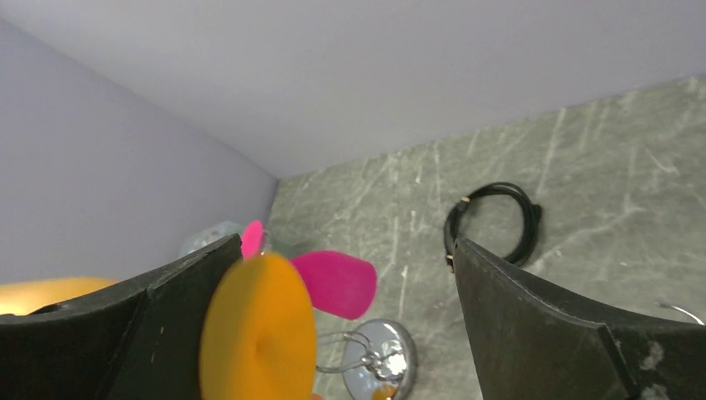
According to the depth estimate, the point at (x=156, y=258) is 83.7 centimeters from the camera.
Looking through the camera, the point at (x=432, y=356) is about 57.2 centimeters away.
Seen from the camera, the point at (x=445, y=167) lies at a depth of 71.6 centimeters.
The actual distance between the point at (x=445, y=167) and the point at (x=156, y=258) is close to 68.5 centimeters.
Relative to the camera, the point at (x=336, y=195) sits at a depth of 89.9 centimeters.
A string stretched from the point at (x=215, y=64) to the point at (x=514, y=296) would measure 75.8 centimeters.
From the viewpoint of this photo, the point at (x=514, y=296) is 8.9 centimeters away.
